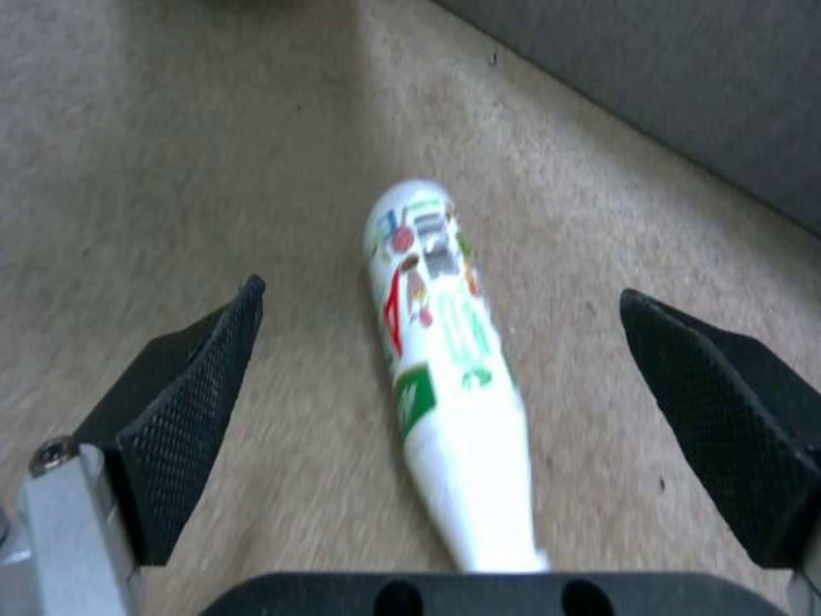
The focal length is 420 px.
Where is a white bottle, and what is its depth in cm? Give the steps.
Location: (463, 422)
Edges: (394, 391), (508, 369)
Apparent span = √((508 - 394)² + (391 - 369)²) = 116 px
Physical span ≈ 4.9 cm
Depth = focal length · physical span / apparent span = 420 · 4.9 / 116 = 17.7 cm
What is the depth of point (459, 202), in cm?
27.6
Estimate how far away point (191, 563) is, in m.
0.147
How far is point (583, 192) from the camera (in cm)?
32.9
